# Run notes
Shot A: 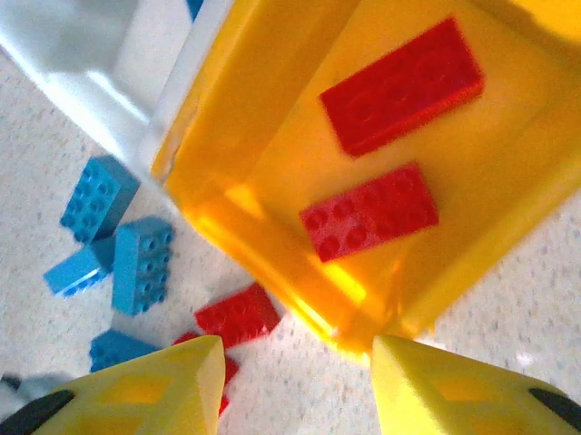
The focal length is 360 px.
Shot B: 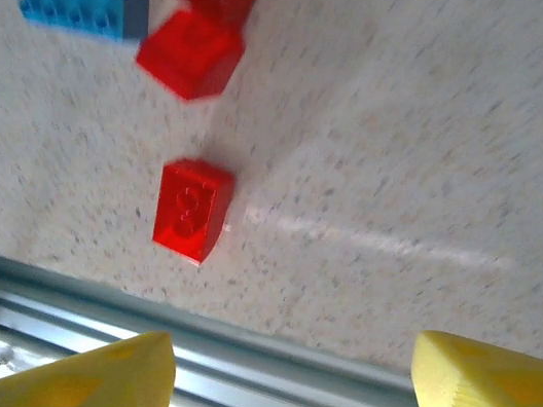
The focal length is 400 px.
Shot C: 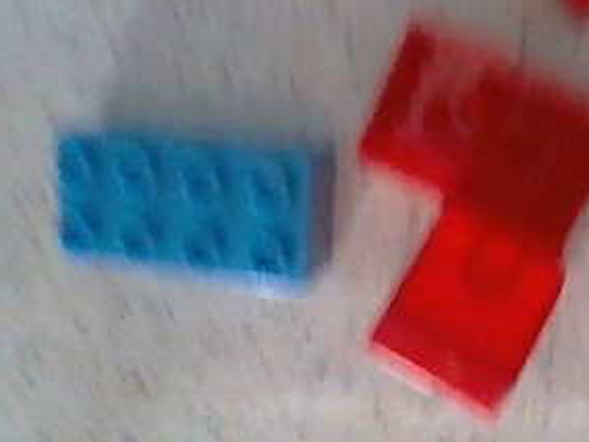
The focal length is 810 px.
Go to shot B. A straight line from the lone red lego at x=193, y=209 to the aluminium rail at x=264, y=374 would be 0.125 m long.
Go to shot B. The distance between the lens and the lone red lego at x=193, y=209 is 0.208 m.
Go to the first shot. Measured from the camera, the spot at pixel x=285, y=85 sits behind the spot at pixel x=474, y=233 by 0.055 m.
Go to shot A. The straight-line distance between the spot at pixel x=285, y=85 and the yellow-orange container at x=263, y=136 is 0.031 m.
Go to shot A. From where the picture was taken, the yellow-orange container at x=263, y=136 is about 0.194 m away.
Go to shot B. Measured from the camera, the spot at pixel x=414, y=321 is 0.205 m away.
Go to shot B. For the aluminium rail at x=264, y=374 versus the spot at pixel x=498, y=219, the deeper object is the aluminium rail at x=264, y=374.
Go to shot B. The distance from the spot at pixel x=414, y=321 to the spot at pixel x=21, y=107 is 0.271 m.
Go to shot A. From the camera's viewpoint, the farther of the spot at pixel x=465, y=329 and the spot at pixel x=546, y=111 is the spot at pixel x=465, y=329.
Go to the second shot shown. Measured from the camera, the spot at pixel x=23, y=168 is 0.280 m away.
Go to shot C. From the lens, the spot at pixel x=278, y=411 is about 0.218 m away.
